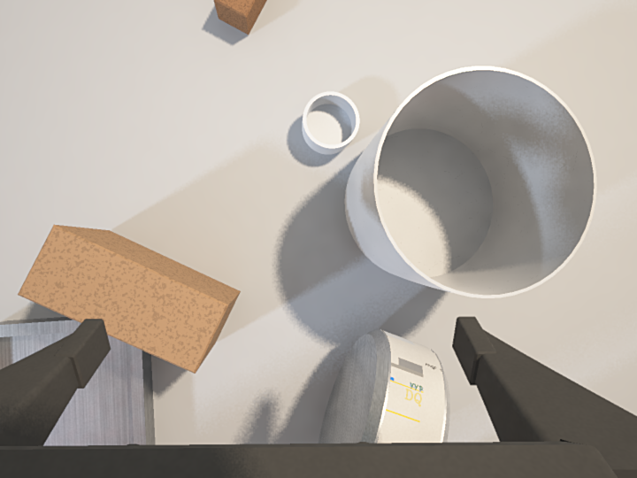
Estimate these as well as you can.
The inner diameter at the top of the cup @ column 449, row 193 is 92 mm.
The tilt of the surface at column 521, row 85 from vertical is 0 degrees.
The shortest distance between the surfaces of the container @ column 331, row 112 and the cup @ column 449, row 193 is 9 mm.
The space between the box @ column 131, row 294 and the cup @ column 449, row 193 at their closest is 71 mm.
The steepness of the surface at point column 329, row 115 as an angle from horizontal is 0 degrees.
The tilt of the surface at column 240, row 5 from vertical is 89 degrees.
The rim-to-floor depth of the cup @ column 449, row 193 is 81 mm.
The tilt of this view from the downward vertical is 5 degrees.
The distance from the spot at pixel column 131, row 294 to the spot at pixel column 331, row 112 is 147 mm.
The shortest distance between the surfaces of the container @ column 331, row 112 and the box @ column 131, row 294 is 93 mm.
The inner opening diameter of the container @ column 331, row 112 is 28 mm.
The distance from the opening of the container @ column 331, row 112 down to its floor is 14 mm.
